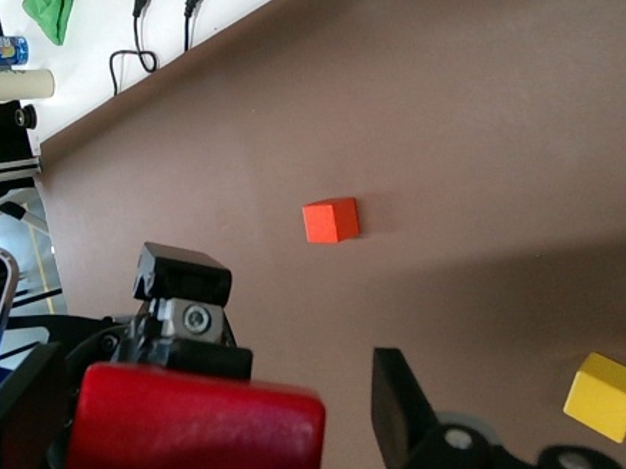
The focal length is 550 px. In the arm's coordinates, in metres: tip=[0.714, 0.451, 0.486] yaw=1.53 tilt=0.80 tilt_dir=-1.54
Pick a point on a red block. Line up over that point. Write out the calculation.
Red block: pixel (193, 445)
Going straight down, the gripper lands at: (224, 363)
Offset right in the picture ≈ 0.014 m, after correcting for the viewing angle (in raw pixels, the point is left of the landing spot)
Offset up in the picture ≈ -0.007 m
Picture right, in the arm's axes = (cos(yaw), sin(yaw)) = (cos(1.53), sin(1.53)) = (0.041, 0.999)
Picture up, in the arm's axes = (-sin(yaw), cos(yaw)) = (-0.999, 0.041)
Move = offset right × picture right + offset up × picture up = 0.014 × (0.041, 0.999) + (-0.007) × (-0.999, 0.041) = (0.008, 0.014) m
Goal = tip + move = (0.714, 0.451) + (0.008, 0.014) = (0.722, 0.465) m
Distance to move = √(0.008² + 0.014²) = 0.016 m
Lined up before the move (within 0.02 m)? 0.016 < 0.02, so yes
